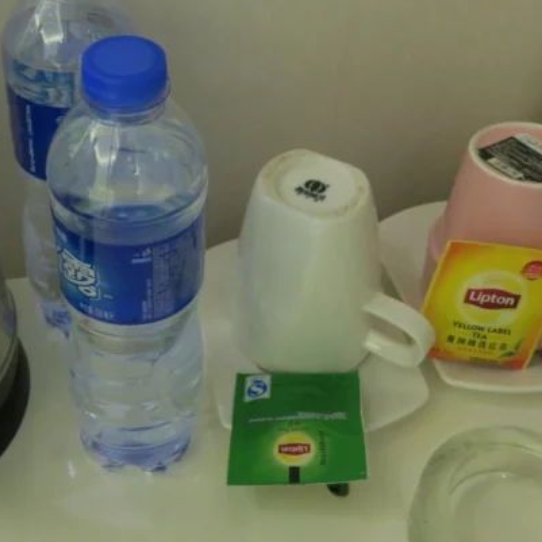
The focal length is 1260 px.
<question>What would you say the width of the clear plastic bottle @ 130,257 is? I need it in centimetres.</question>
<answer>5.8 centimeters or so.</answer>
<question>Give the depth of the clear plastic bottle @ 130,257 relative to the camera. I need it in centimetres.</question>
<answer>It's about 50.3 centimeters away.</answer>
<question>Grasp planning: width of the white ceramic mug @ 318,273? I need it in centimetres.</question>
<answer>That'd be about 6.5 centimeters.</answer>
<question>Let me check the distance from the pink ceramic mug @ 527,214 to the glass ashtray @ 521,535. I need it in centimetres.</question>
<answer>Around 14.2 centimeters.</answer>
